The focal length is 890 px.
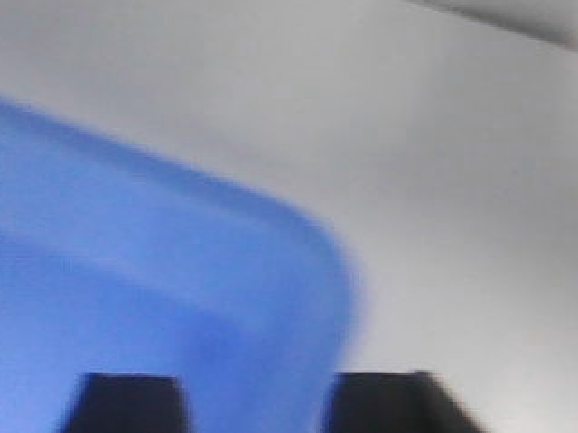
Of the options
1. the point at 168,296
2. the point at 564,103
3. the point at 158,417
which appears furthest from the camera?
the point at 564,103

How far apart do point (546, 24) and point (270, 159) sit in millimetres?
161

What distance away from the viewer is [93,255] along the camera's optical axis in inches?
10.74

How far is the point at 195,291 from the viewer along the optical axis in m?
0.27

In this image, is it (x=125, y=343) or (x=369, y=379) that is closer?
(x=369, y=379)

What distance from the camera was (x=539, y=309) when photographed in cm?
29.4

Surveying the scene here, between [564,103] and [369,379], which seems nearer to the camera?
[369,379]

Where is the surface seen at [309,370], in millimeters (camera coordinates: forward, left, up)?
(226, -5, -39)

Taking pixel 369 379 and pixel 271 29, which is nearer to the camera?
pixel 369 379

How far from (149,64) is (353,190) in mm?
98

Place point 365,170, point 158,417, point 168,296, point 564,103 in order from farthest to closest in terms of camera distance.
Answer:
1. point 564,103
2. point 365,170
3. point 168,296
4. point 158,417

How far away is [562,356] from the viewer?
0.28 meters

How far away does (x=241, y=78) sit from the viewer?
0.35 m

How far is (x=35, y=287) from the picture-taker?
0.26 metres

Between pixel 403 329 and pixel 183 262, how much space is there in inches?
2.83

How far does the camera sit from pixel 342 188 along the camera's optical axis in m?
0.32

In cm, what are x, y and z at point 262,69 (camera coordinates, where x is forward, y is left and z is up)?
(36.0, 1.1, 5.9)

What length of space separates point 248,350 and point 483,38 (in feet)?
0.68

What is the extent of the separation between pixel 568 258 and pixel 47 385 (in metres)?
0.18

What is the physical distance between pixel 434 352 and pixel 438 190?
0.236 ft

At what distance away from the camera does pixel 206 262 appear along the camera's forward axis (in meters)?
0.27

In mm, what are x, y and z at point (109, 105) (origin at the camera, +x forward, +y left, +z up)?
(330, 67, 41)

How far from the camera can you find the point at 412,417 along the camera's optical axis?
9.8 centimetres
